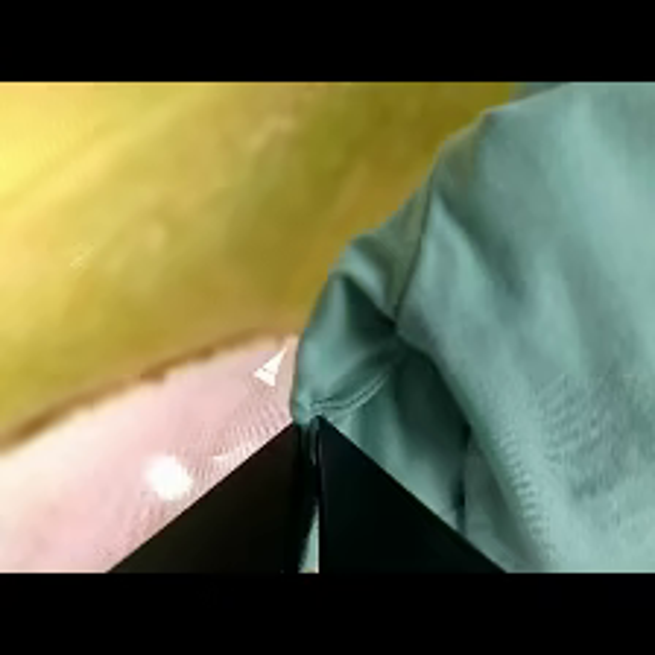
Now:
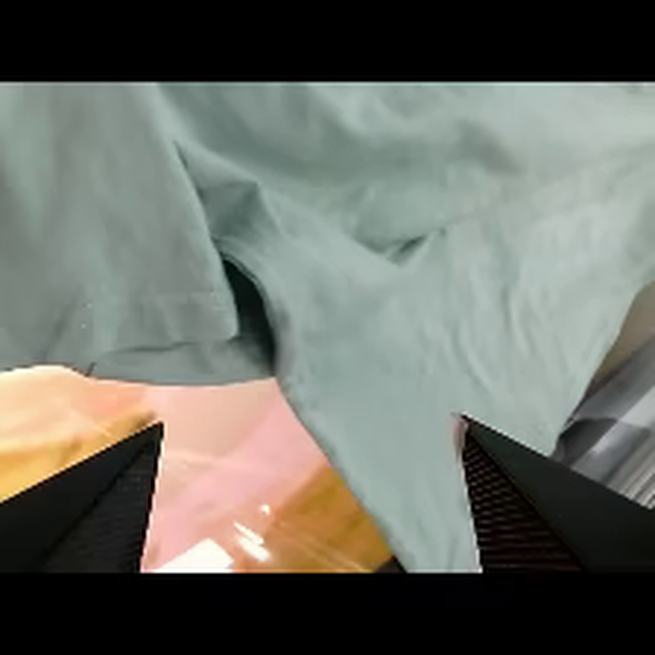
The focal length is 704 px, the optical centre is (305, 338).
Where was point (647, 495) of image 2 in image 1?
out of view
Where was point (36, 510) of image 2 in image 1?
on the gripper
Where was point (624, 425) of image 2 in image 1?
out of view
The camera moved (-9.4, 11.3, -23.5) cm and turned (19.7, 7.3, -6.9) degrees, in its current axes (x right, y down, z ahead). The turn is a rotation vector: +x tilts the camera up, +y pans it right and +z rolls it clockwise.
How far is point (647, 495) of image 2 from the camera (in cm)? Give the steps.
In image 1: out of view, so can't triangulate
Depth by eye ≈ 68.3 cm
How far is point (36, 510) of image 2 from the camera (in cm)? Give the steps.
In image 1: it moves with the camera, so can't triangulate
Depth by eye ≈ 8.4 cm
